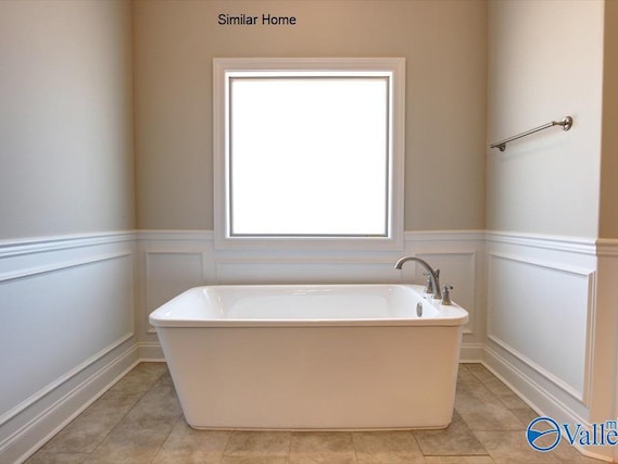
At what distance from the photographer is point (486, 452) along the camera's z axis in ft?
5.32

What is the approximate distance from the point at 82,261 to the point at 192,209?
0.79m

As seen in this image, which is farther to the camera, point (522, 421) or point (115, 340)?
point (115, 340)

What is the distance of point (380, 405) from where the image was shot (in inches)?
69.2

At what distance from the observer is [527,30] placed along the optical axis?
211cm

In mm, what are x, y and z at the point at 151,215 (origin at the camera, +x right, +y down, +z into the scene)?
(-1118, -116, 2626)

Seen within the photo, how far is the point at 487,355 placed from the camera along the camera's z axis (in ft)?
8.41

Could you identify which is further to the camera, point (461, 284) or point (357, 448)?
point (461, 284)

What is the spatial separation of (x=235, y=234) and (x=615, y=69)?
2.27 meters

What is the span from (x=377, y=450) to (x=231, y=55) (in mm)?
2497

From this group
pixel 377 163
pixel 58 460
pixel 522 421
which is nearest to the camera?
pixel 58 460

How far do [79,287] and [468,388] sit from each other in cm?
232

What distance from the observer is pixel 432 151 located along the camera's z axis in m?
2.57

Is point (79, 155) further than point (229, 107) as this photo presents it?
No

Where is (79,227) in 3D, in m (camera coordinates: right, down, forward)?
(-1.25, -0.02, 2.03)

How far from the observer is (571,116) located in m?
1.73

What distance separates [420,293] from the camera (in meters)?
2.25

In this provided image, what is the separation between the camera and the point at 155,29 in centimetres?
254

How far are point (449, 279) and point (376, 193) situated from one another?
2.63ft

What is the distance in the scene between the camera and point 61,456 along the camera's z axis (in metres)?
1.61

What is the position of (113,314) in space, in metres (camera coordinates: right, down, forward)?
(-1.24, 0.53, 2.36)

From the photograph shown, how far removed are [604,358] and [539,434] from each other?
0.49 m

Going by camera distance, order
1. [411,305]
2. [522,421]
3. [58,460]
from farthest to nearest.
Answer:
[411,305] → [522,421] → [58,460]
